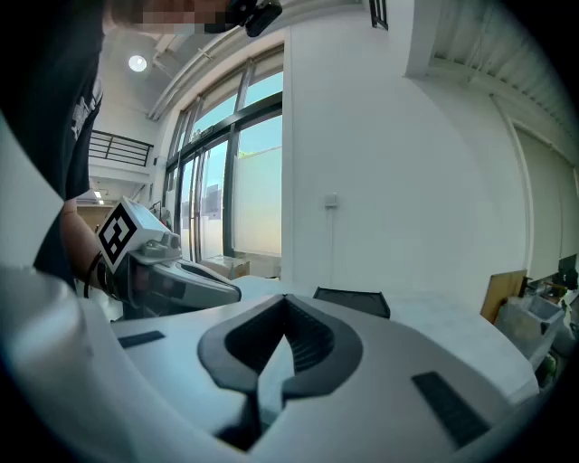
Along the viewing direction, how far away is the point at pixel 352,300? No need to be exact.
41 centimetres.

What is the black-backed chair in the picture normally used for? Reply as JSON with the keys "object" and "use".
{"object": "chair", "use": "sitting on"}

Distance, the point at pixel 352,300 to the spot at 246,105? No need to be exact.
254 centimetres.

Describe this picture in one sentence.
A wide-angle view from a gripper shows a bright white room with tall windows, a white table, and a person in dark clothing at the left beside a device bearing a black-and-white square marker.

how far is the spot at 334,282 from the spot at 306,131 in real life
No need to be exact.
114 centimetres.

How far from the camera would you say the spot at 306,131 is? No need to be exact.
93 centimetres.

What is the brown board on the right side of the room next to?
The brown board is next to a grey bin.

